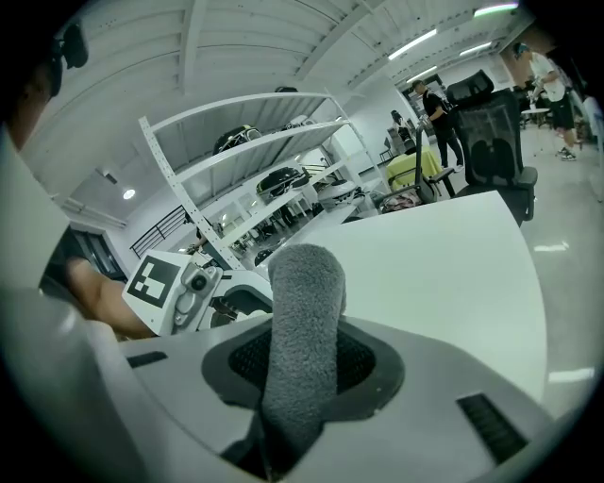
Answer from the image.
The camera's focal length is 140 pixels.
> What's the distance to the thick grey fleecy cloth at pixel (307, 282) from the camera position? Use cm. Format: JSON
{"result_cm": 7.4}
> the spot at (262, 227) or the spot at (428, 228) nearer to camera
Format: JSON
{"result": "spot at (428, 228)"}
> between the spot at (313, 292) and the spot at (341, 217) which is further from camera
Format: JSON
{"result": "spot at (341, 217)"}
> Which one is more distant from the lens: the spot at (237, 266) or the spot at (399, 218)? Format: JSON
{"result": "spot at (237, 266)"}
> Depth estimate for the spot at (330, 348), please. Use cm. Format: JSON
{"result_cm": 6.4}
